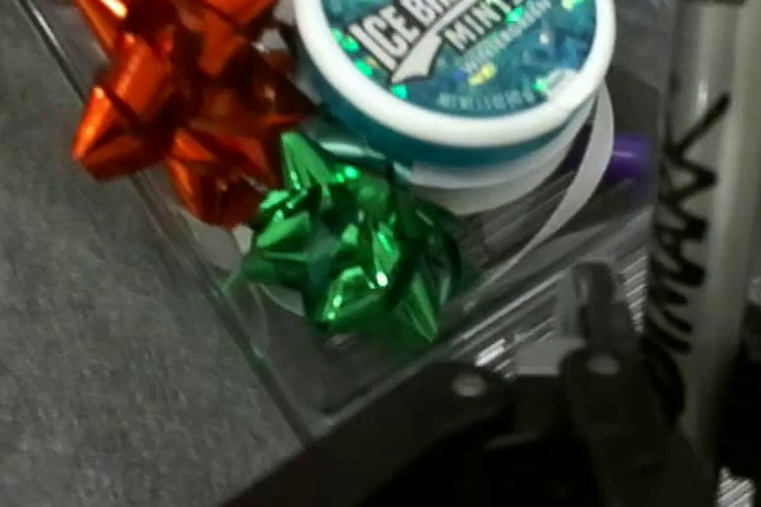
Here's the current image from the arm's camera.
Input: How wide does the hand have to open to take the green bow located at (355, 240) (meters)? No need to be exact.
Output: A gripper closing on the green bow located at (355, 240) needs an opening of about 0.04 meters.
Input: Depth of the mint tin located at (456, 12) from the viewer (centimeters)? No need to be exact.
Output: In this image, the depth of the mint tin located at (456, 12) is roughly 22 centimeters.
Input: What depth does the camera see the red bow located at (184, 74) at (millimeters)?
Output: The red bow located at (184, 74) sits 198 millimeters from the camera.
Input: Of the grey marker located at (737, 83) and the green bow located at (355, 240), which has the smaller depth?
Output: Depth-wise, of the grey marker located at (737, 83) and the green bow located at (355, 240), the nearer is the grey marker.
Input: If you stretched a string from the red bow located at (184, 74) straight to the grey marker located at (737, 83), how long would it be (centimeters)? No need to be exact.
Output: Going straight from the red bow located at (184, 74) to the grey marker located at (737, 83) covers 13 centimeters.
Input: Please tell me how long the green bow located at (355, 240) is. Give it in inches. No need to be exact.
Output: Measured end to end, the green bow located at (355, 240) is approximately 2 inches.
